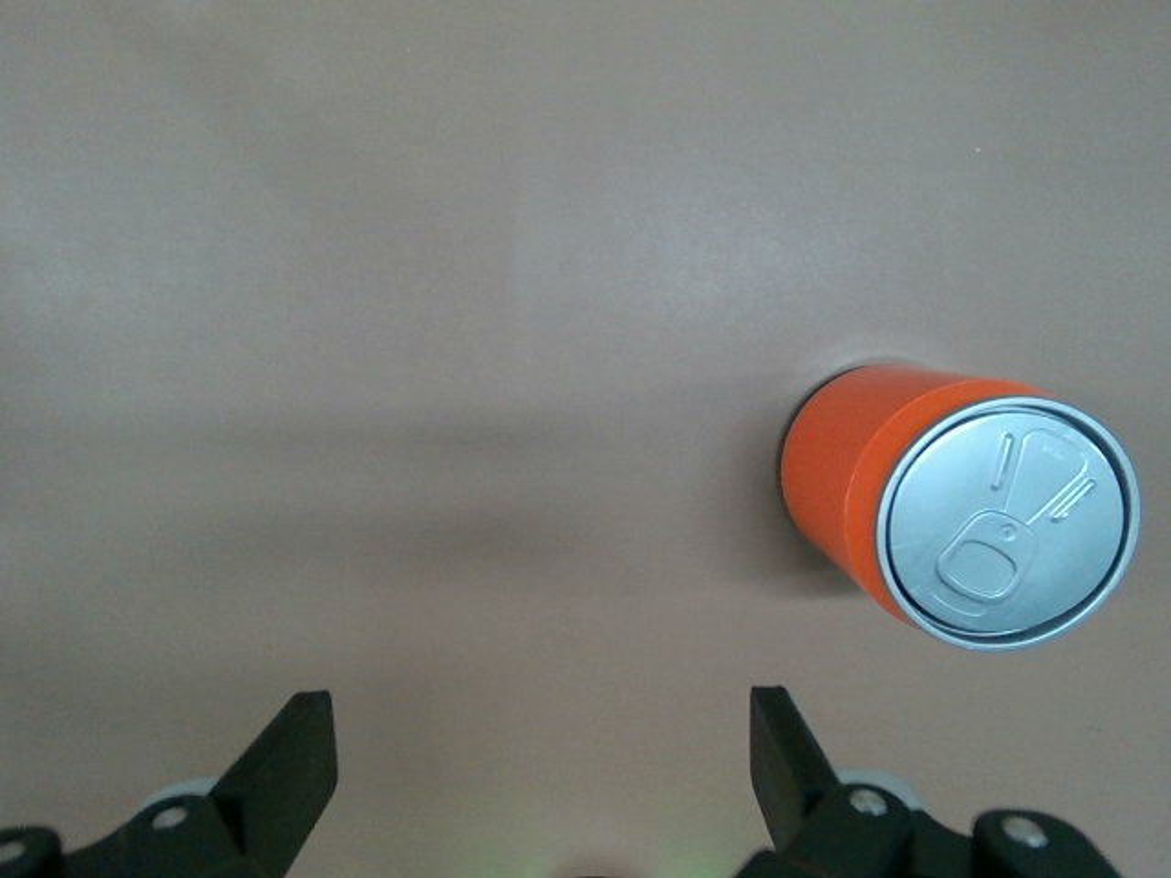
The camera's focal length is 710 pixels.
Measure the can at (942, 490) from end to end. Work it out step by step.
True span ≈ 25.0 cm
Opposite edges: (797, 418), (1119, 579)
Span in the image = √((1119 − 797)² + (579 − 418)²) = 360 px
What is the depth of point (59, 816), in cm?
71.5
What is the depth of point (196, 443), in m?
0.647
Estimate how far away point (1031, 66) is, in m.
0.582
